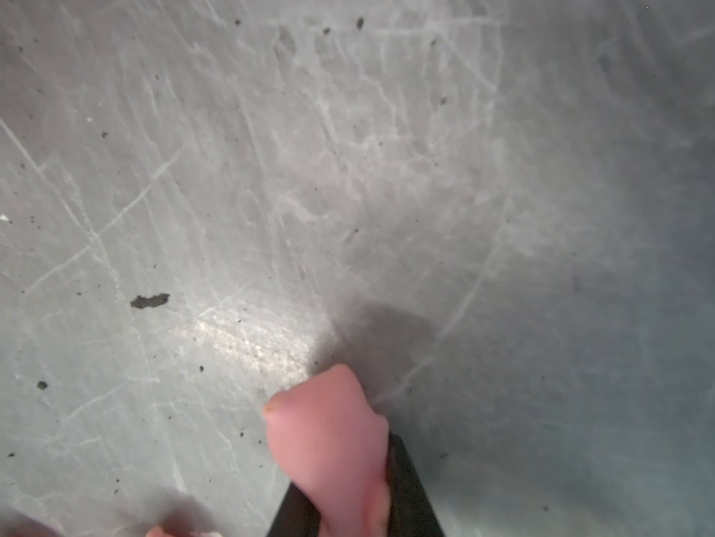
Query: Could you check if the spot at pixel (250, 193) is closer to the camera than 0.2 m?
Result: Yes
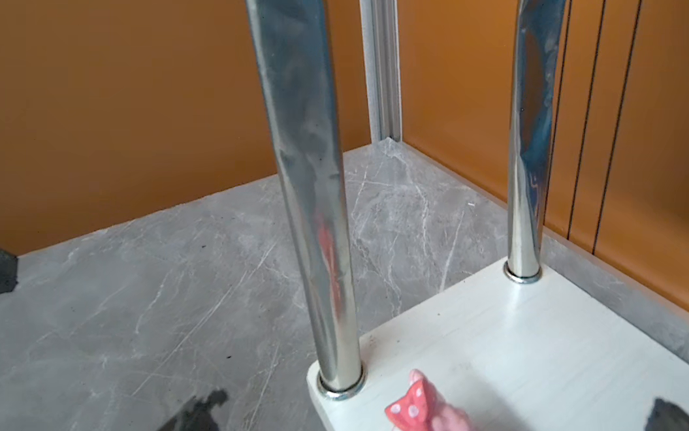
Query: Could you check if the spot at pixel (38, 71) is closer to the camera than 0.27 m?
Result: No
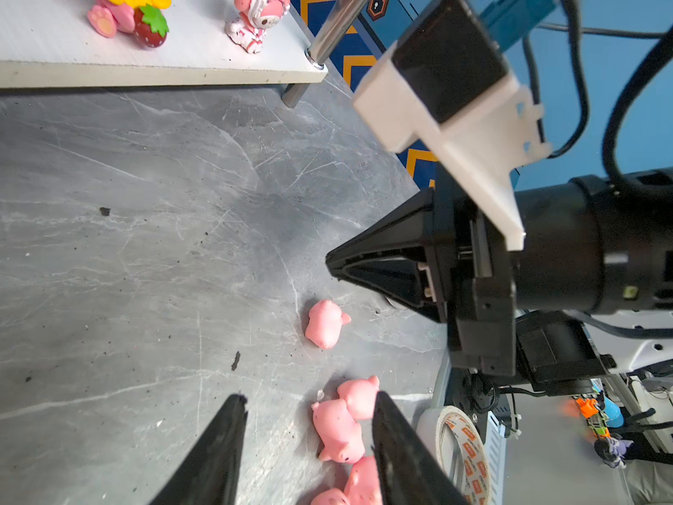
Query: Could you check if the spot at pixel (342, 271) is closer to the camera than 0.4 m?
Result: Yes
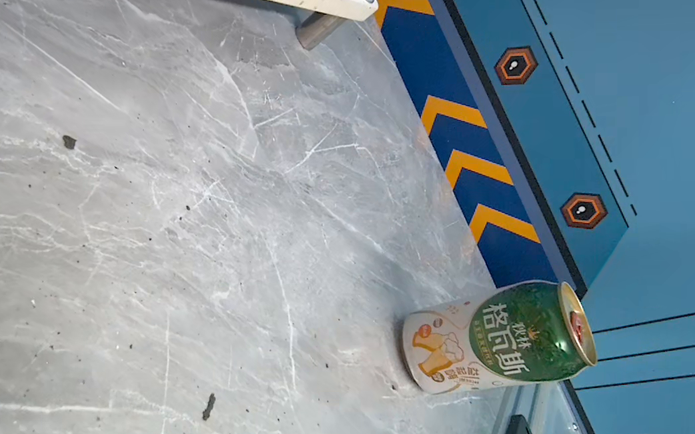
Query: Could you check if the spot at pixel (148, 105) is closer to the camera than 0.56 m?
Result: Yes
